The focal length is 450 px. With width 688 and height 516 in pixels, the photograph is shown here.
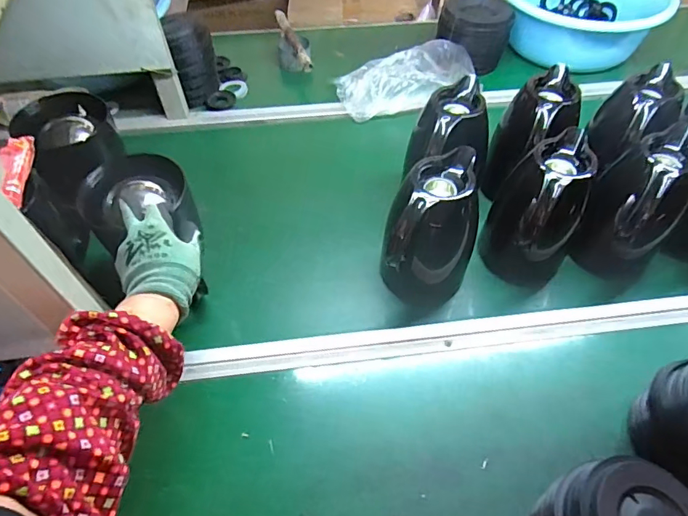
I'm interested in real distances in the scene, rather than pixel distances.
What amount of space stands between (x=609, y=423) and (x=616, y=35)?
88.5 centimetres

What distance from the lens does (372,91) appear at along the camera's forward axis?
2.946ft

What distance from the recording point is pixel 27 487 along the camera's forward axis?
0.281 m

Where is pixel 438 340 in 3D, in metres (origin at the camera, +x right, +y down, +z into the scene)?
(0.135, 0.117, 0.644)

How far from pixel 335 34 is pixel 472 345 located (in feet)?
2.751

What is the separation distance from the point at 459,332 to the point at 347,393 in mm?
188

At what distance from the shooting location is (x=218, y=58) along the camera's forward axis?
1.028 meters

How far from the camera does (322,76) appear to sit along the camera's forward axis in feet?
3.682

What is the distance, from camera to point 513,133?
714 millimetres

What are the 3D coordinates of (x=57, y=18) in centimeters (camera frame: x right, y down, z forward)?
(-53.3, -44.6, 84.5)

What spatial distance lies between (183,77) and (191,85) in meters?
0.026

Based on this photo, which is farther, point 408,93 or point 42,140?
point 408,93

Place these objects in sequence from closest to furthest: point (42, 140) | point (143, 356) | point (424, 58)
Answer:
point (143, 356)
point (42, 140)
point (424, 58)

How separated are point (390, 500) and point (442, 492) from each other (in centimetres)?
6.2

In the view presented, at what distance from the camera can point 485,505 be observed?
514mm

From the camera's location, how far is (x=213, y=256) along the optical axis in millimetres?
703

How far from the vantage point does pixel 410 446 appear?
21.80 inches

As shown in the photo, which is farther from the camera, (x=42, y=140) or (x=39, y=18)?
(x=39, y=18)

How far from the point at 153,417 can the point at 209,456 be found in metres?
0.082

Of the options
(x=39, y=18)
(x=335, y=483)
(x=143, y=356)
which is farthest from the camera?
(x=39, y=18)

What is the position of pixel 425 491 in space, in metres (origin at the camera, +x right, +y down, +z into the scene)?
(0.095, 0.269, 0.523)

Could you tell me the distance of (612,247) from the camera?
690 mm

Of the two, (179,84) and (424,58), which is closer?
(179,84)
